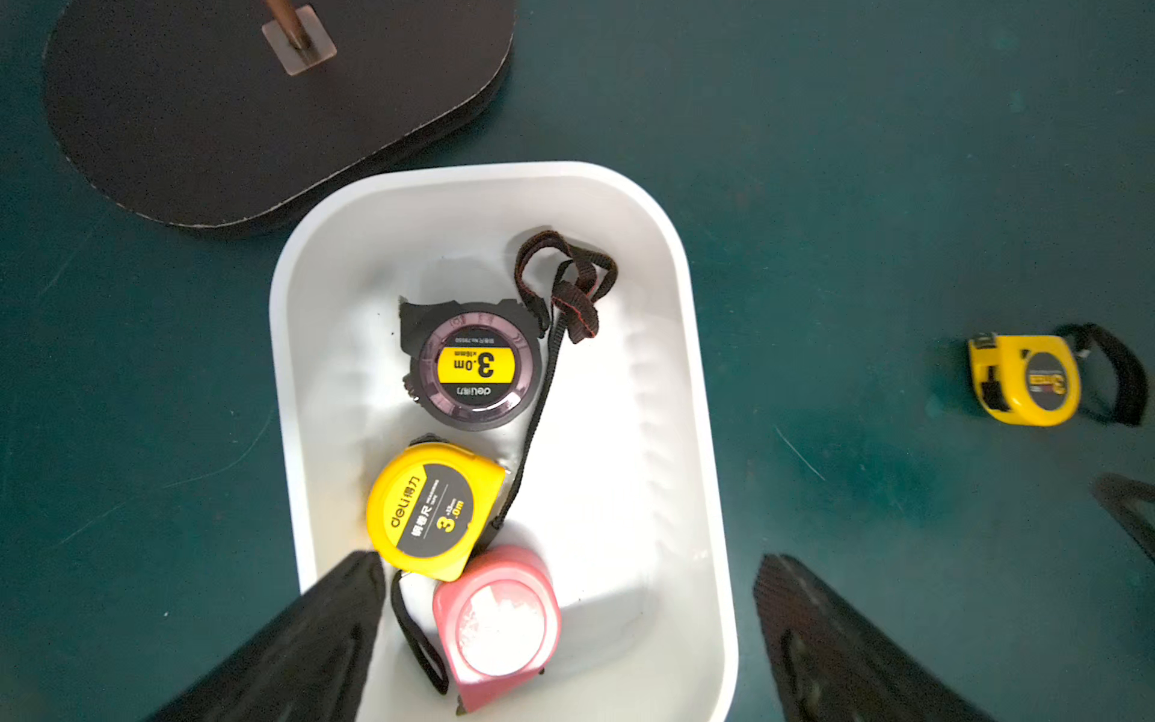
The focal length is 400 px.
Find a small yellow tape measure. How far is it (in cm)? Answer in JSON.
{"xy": [435, 490], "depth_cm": 18.8}
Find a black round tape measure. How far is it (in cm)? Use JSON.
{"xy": [471, 344], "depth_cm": 18.3}
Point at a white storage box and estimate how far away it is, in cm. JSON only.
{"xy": [418, 234], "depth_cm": 19.5}
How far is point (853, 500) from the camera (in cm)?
25.3
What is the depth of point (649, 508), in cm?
22.4
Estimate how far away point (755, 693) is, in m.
0.238
